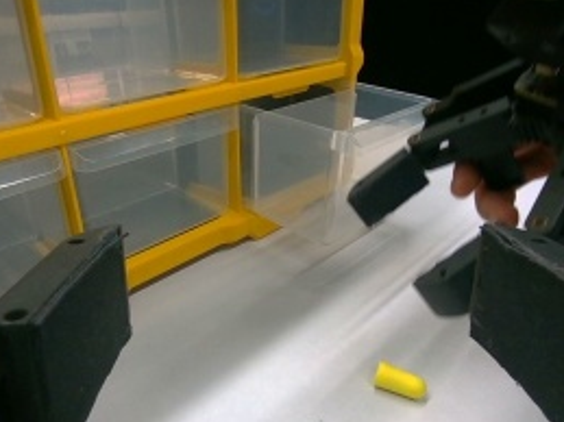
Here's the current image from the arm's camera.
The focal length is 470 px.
Depth of the point at column 114, row 40 from the viewer? Reply in plain English.
The camera sees the point at column 114, row 40 at a depth of 25.0 cm.
In terms of distance from the camera, by what margin does the point at column 353, row 125 exceed the point at column 33, row 327? Reply in plain English.
Behind the point at column 33, row 327, at a greater camera distance, sits the point at column 353, row 125, by 32.7 cm.
depth check: the point at column 312, row 11 vs the point at column 295, row 392, which is farther
Reply in plain English.
Looking at the point at column 312, row 11 and the point at column 295, row 392, the one further back is the point at column 312, row 11.
How much distance separates the camera from the point at column 51, row 240? Reply in plain English.
The distance between the lens and the point at column 51, row 240 is 25.2 cm.
what's the real distance the point at column 312, row 11 to the point at column 114, row 40
Reply in plain English.
Straight-line distance, the point at column 312, row 11 to the point at column 114, row 40: 16.0 cm.
Now find how far the point at column 295, row 392 is from the point at column 51, row 240. Reply in plain English.
The actual distance between the point at column 51, row 240 and the point at column 295, row 392 is close to 15.3 cm.
What's the z-distance of the point at column 423, row 346 from the camera? Reply in plain English.
From the viewpoint of this photo, the point at column 423, row 346 is 26.7 cm away.
